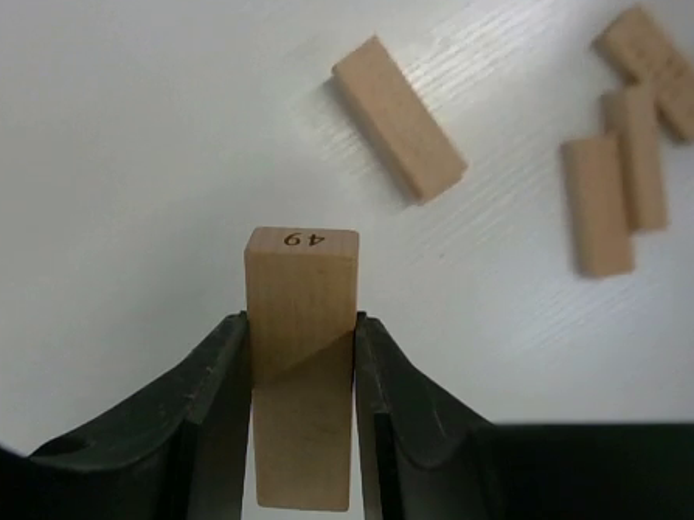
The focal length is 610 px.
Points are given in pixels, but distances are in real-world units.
What's the length of the vector from point [604, 291] to point [53, 81]?

The distance is about 315 mm.

How much distance lies between point [323, 365] and the held block at [301, 281], point to point? If it isn't there, say "n/a".

I get 22 mm.

From the camera, how far is point [527, 152]?

327 mm or so.

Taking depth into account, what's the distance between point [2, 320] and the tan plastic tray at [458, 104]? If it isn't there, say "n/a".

n/a

